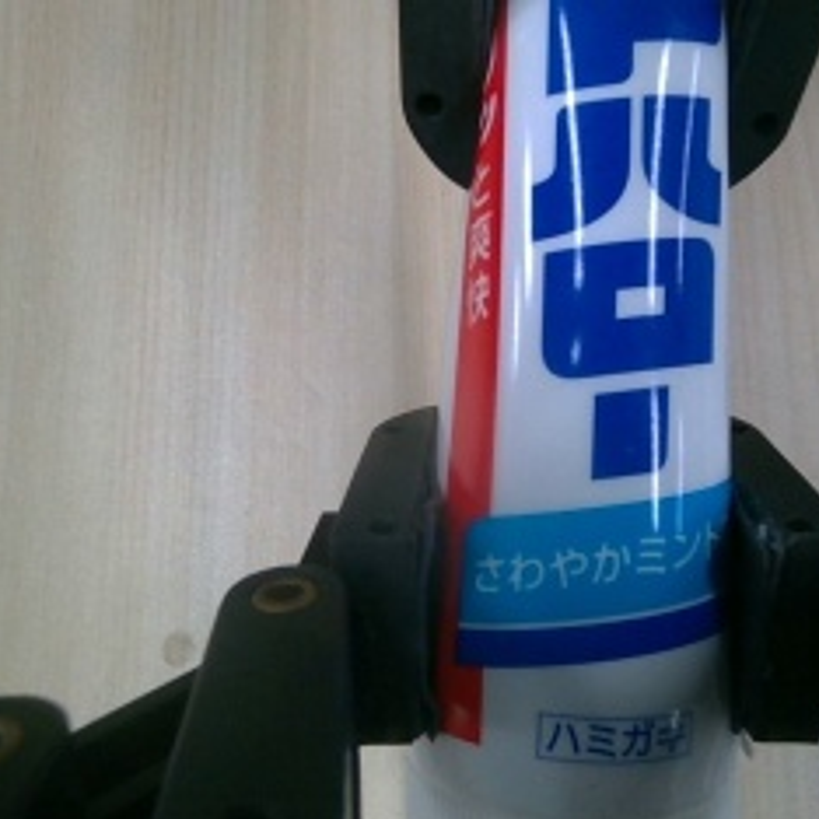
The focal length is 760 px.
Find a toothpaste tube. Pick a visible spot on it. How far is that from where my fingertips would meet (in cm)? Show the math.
Where the fingertips would meet: pixel (551, 470), depth ≈ 11.4 cm
Toothpaste tube: pixel (582, 750), depth ≈ 6.6 cm
Ahead = object depth − fingertip depth = 6.6 − 11.4 = -4.8 cm
Right of the fingertips ≈ -0.1 cm
Down from the fingertips ≈ 2.1 cm
Total distance = √(ahead² + right² + down²) = √((-4.8)² + (-0.1)² + 2.1²) = 5.2 cm
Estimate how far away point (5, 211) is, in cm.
16.1
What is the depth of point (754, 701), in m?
0.07
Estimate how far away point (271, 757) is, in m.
0.05
